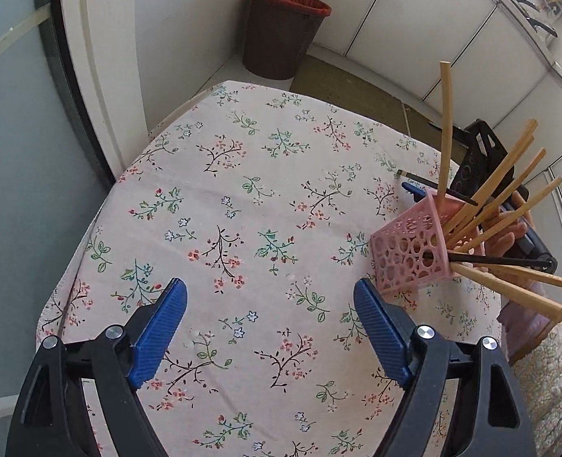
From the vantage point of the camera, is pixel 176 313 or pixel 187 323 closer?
pixel 176 313

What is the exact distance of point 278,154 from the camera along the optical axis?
28.0 cm

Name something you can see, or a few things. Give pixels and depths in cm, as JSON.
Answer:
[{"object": "brown waste bin", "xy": [282, 30], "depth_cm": 55.7}, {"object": "floral tablecloth", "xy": [240, 204], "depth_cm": 24.5}, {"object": "pink perforated holder", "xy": [413, 246], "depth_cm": 19.8}]

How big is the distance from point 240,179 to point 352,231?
0.134 m

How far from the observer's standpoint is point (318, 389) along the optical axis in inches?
7.69

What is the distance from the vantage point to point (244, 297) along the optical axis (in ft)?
0.693

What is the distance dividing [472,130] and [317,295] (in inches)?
10.67

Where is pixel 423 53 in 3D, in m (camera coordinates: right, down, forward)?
(0.573, -0.677, 0.674)

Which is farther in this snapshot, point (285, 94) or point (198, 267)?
point (285, 94)

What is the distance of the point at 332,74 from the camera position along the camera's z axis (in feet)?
2.801

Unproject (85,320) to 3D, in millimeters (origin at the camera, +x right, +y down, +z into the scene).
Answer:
(-168, 82, 155)

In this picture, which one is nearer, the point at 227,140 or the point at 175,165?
the point at 175,165

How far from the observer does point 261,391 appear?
18.2cm

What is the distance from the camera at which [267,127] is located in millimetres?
292

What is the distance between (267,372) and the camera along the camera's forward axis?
0.626 feet

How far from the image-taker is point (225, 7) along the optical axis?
46.4 centimetres

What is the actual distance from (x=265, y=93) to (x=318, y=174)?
147 mm

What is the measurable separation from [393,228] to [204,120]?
246 millimetres
